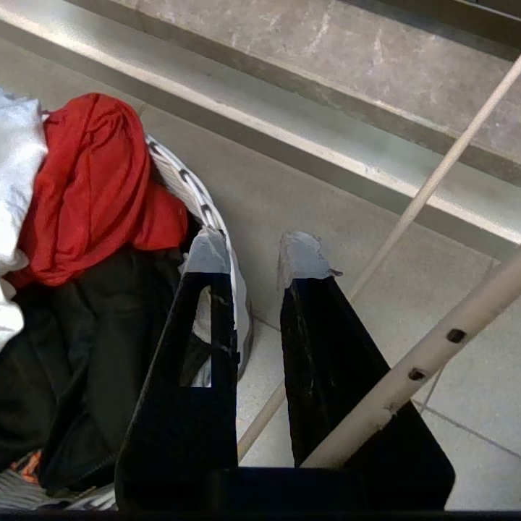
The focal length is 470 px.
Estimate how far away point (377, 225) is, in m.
0.701
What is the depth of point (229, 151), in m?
0.759
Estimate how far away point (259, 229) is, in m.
0.732
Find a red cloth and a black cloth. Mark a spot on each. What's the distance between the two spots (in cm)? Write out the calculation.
Red cloth: pixel (100, 208), depth: about 38.2 cm
Black cloth: pixel (49, 399), depth: about 40.0 cm
Difference across the image: about 16.8 cm
Depth difference = 40.0 - 38.2 = 1.8 cm
Straight-line distance = sqrt(difference across the image^2 + depth difference^2) = sqrt(16.8^2 + 1.8^2) = 16.9 cm
